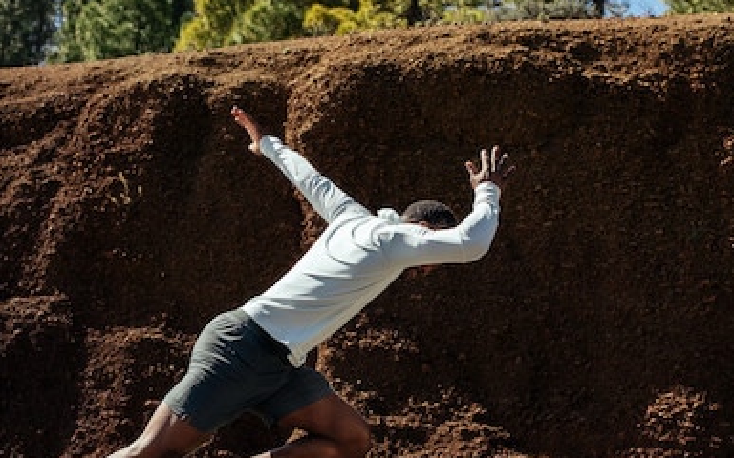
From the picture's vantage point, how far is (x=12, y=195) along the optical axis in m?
12.2

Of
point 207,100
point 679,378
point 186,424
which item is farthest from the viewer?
point 207,100

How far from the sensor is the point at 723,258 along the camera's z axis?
10.5 m

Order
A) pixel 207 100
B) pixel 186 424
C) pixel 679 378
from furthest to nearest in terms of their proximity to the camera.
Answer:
pixel 207 100 > pixel 679 378 > pixel 186 424

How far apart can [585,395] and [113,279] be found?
14.1 ft

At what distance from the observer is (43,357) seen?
11.3m

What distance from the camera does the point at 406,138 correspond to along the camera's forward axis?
37.1 ft

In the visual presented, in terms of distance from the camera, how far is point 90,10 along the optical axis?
141 ft

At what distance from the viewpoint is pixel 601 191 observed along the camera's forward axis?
10933 millimetres

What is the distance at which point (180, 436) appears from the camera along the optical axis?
5832 millimetres

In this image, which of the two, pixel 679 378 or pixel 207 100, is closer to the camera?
pixel 679 378

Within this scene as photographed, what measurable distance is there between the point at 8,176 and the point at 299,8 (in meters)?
18.2

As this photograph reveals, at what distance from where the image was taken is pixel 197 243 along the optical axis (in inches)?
452

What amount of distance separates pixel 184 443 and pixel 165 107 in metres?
6.53

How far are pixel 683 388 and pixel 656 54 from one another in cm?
310

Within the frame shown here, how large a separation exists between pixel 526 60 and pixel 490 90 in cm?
42

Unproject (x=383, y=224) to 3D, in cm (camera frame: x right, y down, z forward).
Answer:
(8, -2, 613)

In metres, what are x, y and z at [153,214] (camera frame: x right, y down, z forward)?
(-1.91, -0.13, 11.68)

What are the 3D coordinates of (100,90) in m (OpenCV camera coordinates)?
(-2.56, -1.33, 12.56)

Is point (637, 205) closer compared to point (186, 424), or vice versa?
point (186, 424)

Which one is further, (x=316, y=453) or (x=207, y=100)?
(x=207, y=100)

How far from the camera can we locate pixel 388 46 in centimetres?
1175

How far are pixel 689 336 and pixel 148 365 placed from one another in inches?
178
